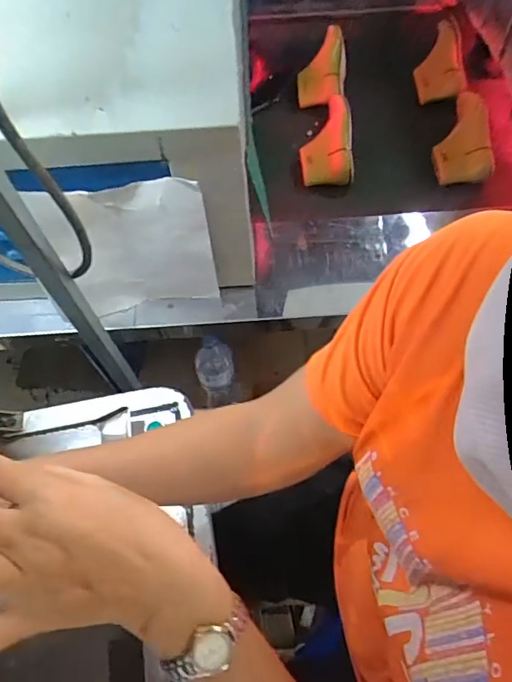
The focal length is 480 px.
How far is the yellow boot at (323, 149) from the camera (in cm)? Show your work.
Edges: (333, 95), (336, 185)
True size: about 20.2 cm
Apparent size = sqrt((336 - 333)^2 + (185 - 95)^2) = 90 px
Depth = focal length * true size / apparent size = 480 * 20.2 / 90 = 107.7 cm
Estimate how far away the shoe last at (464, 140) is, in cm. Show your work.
Edges: (463, 91), (463, 183)
True size: about 20.2 cm
Apparent size = 183 - 91 = 92 px
Depth = focal length * true size / apparent size = 480 * 20.2 / 92 = 105.4 cm
